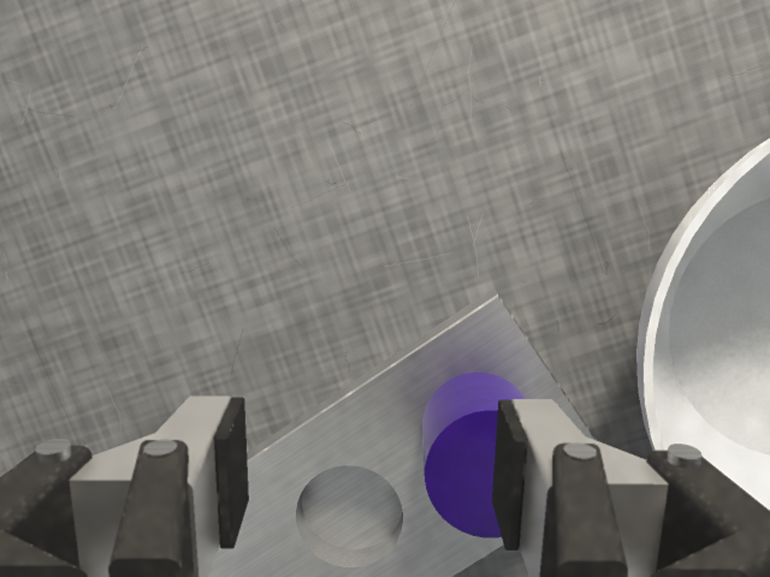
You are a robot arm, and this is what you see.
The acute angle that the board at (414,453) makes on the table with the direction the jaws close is 35 degrees.
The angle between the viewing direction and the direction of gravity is 8 degrees.
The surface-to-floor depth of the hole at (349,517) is 0.4 in.
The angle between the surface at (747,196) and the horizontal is 57 degrees.
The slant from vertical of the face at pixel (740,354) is 90 degrees.
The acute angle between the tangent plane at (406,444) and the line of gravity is 90 degrees.
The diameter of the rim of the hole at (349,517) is 1.1 in.
